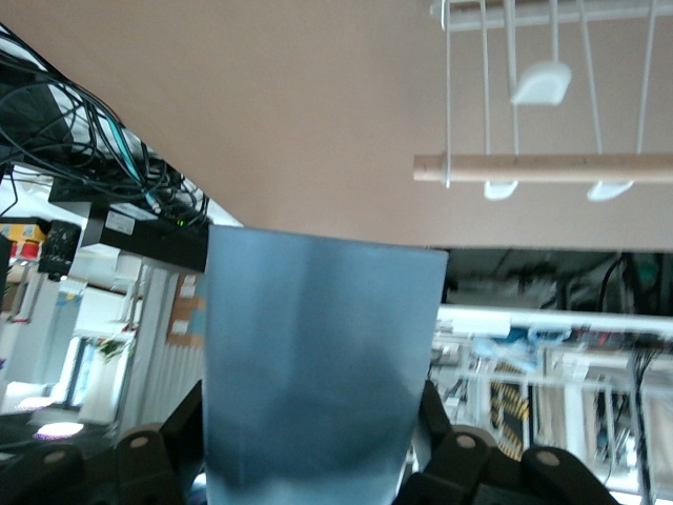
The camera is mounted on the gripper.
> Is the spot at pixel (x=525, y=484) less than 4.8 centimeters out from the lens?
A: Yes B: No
B
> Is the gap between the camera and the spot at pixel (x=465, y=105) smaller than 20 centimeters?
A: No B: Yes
A
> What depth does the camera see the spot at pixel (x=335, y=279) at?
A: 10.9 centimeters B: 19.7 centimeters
A
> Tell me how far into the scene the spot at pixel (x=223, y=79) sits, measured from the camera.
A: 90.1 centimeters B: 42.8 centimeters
B
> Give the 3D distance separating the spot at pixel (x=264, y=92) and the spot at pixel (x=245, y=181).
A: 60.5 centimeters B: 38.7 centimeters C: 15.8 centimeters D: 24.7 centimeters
D
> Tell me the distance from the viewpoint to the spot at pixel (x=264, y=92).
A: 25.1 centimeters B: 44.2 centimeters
B
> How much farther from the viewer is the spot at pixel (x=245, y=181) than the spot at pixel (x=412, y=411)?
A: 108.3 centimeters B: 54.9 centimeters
B
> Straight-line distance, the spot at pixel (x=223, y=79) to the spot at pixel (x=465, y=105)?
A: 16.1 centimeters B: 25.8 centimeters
B
